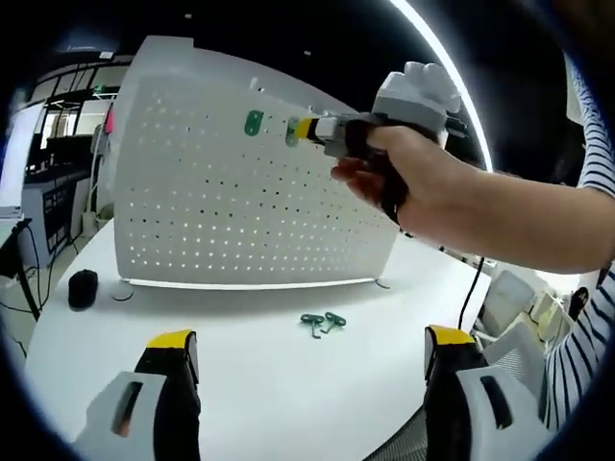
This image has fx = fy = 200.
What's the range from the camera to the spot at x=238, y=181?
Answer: 0.320 m.
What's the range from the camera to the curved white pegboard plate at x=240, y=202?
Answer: 0.335 m.
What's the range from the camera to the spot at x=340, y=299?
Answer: 0.472 m.
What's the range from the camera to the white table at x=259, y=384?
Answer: 0.202 m.
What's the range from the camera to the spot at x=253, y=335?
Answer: 0.286 m.
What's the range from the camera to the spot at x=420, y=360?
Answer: 0.295 m.
